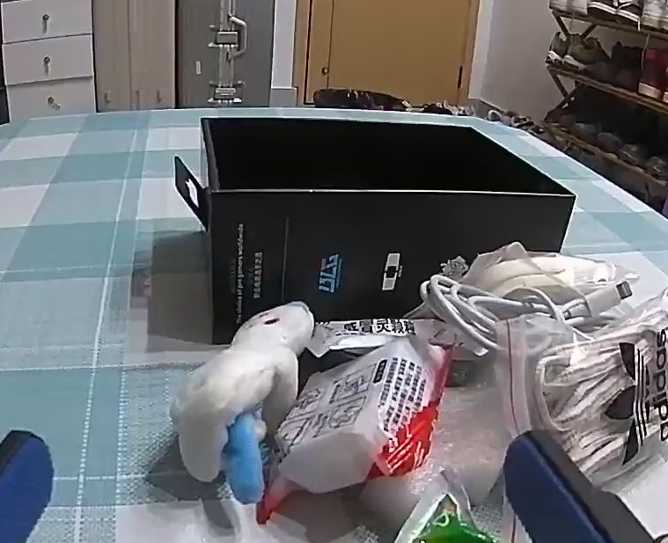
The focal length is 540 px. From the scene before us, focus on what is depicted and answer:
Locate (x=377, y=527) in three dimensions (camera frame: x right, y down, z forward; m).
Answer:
(0.016, 0.085, 0.166)

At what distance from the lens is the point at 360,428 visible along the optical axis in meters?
0.15

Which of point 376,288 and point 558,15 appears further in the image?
point 558,15

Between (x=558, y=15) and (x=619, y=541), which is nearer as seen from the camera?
(x=619, y=541)

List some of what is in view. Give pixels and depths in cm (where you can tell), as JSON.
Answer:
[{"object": "shoe rack", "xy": [636, 27], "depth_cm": 133.4}, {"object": "coiled white cable", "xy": [513, 291]}, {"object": "white plush toy", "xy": [240, 388], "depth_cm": 16.0}, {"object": "open black box", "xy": [372, 212], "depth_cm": 22.7}]

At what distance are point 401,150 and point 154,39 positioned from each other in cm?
171.5

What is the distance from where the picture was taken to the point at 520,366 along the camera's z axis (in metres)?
0.17

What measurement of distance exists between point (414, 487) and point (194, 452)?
0.226ft

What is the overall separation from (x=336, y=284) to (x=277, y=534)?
0.12 m

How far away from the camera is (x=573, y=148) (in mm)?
1828

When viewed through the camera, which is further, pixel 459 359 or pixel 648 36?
pixel 648 36

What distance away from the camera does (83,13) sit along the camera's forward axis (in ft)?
5.27

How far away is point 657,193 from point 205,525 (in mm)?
1666

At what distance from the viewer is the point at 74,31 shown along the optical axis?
1626 mm

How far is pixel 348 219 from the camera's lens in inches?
8.90

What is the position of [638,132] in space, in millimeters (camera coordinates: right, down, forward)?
(1015, -454, 1543)

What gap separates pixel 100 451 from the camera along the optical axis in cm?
17.7

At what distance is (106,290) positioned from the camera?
10.54 inches
